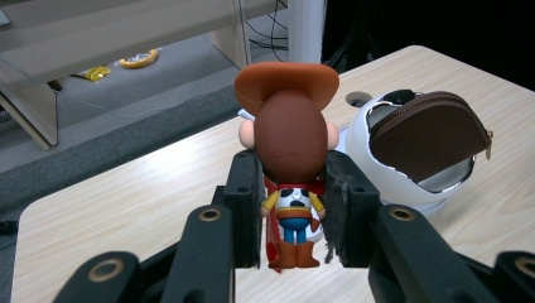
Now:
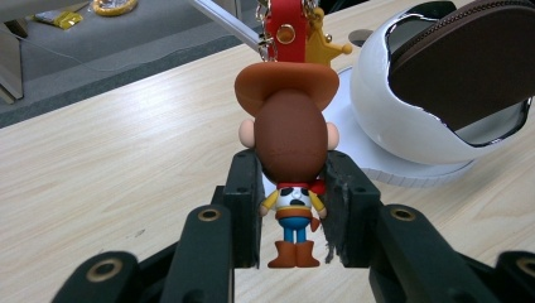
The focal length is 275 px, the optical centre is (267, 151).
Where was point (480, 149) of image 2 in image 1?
[440, 194]
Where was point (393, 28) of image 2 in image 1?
[370, 111]
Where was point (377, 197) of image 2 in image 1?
on the gripper
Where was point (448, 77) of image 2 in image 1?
[412, 144]
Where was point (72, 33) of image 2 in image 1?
[101, 84]
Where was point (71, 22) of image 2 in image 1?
[100, 74]
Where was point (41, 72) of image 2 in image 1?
[73, 121]
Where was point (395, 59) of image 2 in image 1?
[374, 132]
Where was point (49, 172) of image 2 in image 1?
[120, 217]
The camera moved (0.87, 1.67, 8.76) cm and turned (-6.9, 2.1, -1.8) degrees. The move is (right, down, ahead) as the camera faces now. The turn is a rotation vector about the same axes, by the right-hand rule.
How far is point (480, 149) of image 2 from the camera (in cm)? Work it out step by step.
In image 1: (440, 194)
Lens distortion: small
Without the rotation = (440, 194) rotated by (6.9, -2.1, 1.8) degrees = (423, 165)
Shift in x = 423 − 480 = -57 px
Pixels from centre = 423 − 267 = 156 px
Depth = (focal length × move right − pixels from centre × move ahead) ÷ shift = (275 × 0.87 − 156 × 8.76) ÷ (-57) = (239.25 − 1366.56) ÷ (-57) = -1127.31 ÷ (-57) = 19.8 cm
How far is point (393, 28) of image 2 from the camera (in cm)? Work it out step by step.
In image 1: (370, 111)
Lens distortion: small
Without the rotation = (370, 111) rotated by (6.9, -2.1, 1.8) degrees = (363, 80)
Shift in y = 80 − 28 = 52 px
Pixels from centre = 80 − 151 = -71 px
Depth = (focal length × move down − pixels from centre × move ahead) ÷ shift = (275 × 1.67 − (-71) × 8.76) ÷ 52 = (459.25 − (-621.96)) ÷ 52 = 1081.21 ÷ 52 = 20.8 cm
